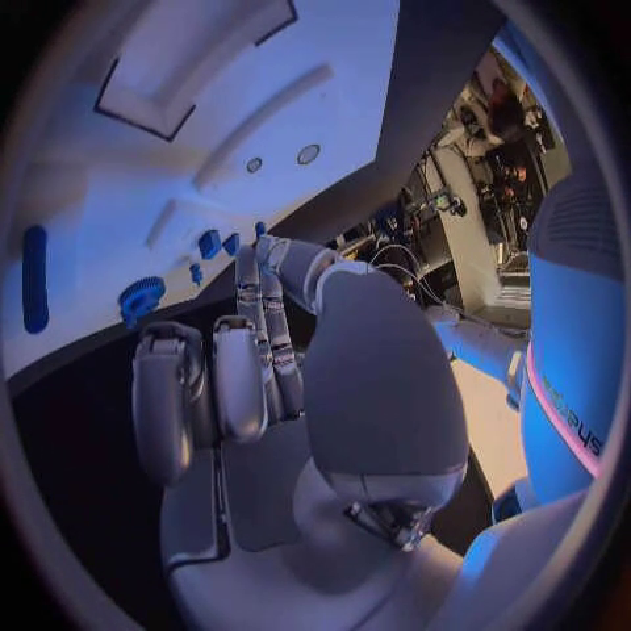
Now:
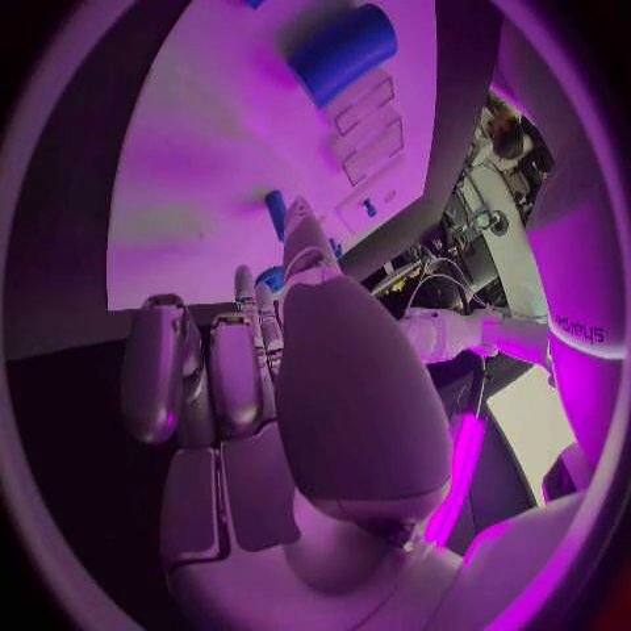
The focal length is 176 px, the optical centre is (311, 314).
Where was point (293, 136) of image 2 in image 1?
out of view
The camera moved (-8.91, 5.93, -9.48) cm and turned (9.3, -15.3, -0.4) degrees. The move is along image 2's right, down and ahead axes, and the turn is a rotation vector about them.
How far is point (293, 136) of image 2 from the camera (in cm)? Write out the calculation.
Same point in image 1: out of view, so can't triangulate
Estimated depth ≈ 11.2 cm
